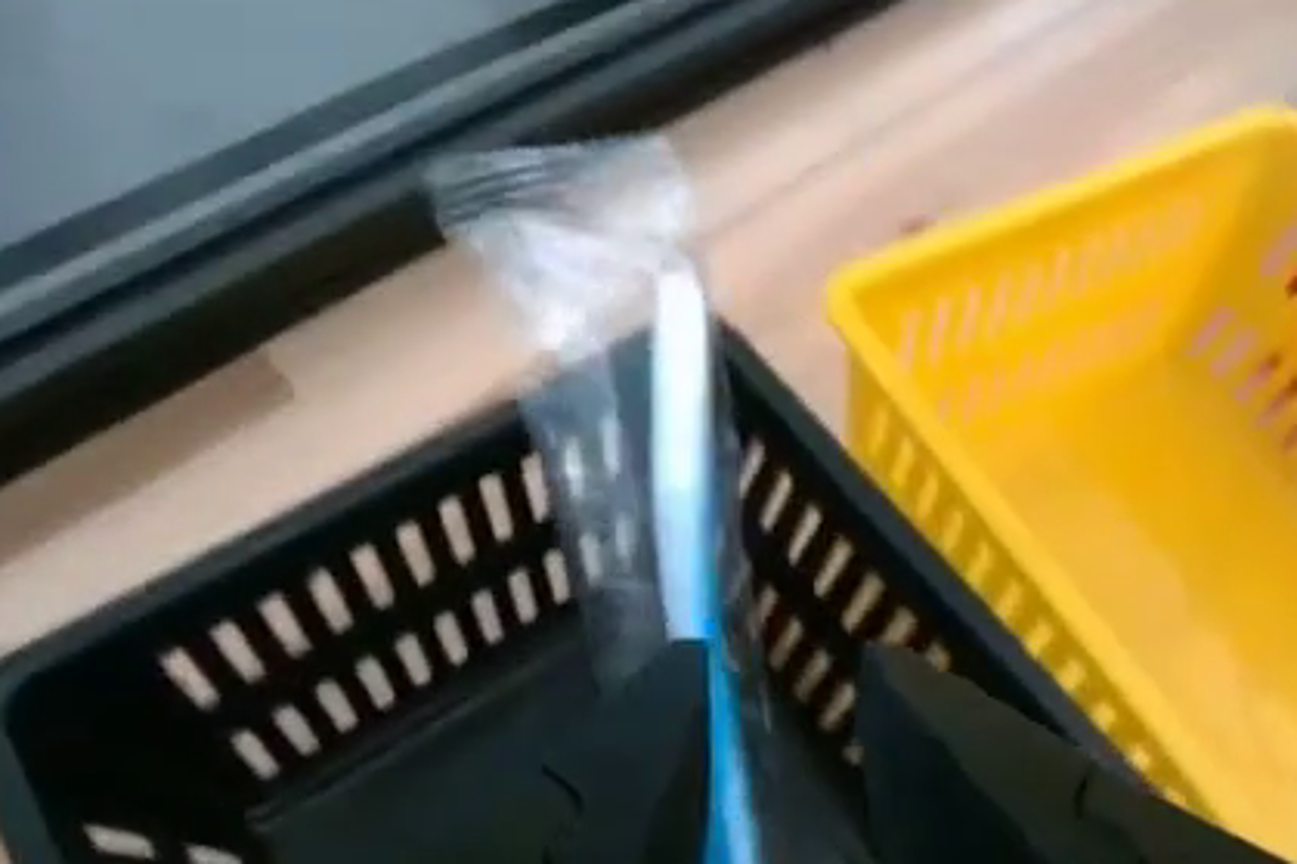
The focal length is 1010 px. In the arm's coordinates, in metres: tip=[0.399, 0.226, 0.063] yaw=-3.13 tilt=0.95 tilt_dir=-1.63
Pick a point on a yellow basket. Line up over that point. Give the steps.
Yellow basket: at (1270, 462)
Going straight down, the gripper lands at: (724, 858)
Error right in the picture ~ 0.117 m
Error up in the picture ~ 0.083 m
Picture right, in the arm's axes = (cos(yaw), sin(yaw)) = (cos(-3.13), sin(-3.13)) = (-1.000, -0.012)
Picture up, in the arm's axes = (-sin(yaw), cos(yaw)) = (0.012, -1.000)
Move = error right * picture right + error up * picture up = 0.117 * (-1.000, -0.012) + 0.083 * (0.012, -1.000) = (-0.116, -0.084) m
Target = tip + move = (0.399, 0.226) + (-0.116, -0.084) = (0.283, 0.142) m
Distance to move = sqrt((-0.116)**2 + (-0.084)**2) = 0.143 m
Lined up to begin with (within 0.02 m)? 0.143 >= 0.02, so no
